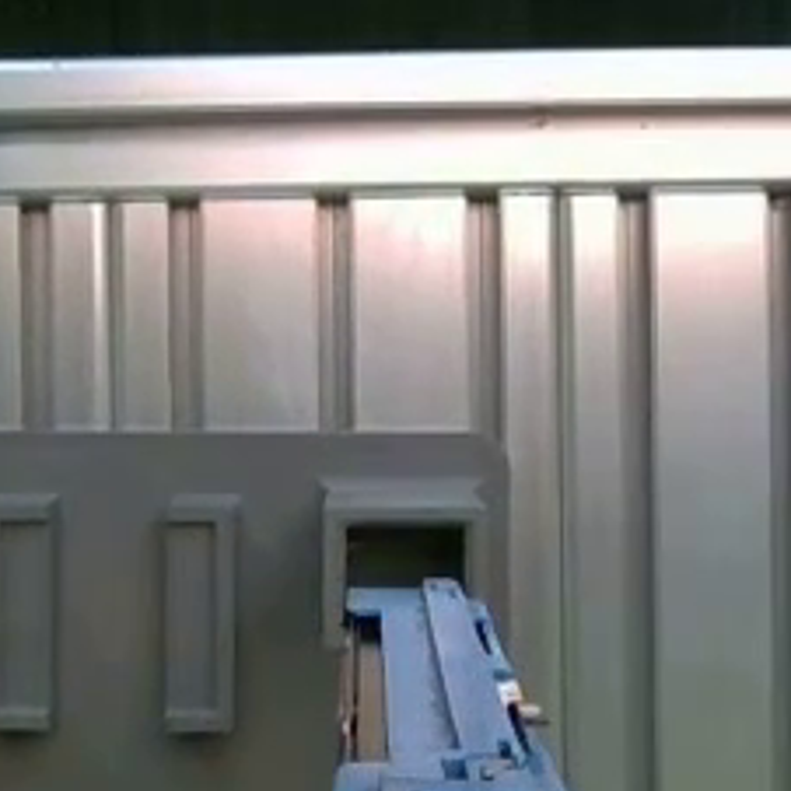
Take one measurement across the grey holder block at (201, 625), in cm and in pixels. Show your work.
Real size ≈ 6.0 cm
Edges: (201, 498), (201, 733)
Size in pixels = 733 - 498 = 235 px
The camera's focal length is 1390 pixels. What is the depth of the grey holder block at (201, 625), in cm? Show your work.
Depth = focal length · real size / size in pixels = 1390 · 6.0 / 235 = 35.5 cm
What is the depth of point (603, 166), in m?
0.37
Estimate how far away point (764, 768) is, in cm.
36.7
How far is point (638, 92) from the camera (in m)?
0.37
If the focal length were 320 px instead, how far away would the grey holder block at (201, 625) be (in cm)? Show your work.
Depth = focal length · real size / size in pixels = 320 · 6.0 / 235 = 8.2 cm
